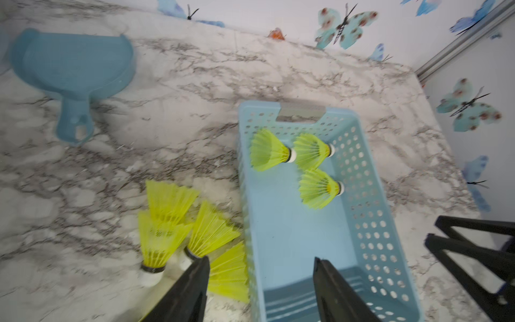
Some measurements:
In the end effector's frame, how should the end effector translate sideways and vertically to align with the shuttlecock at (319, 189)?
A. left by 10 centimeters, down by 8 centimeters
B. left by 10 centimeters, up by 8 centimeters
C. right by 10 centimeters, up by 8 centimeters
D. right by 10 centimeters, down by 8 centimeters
D
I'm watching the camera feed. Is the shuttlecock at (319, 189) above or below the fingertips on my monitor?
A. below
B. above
B
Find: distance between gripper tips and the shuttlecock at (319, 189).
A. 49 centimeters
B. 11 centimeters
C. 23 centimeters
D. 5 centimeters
C
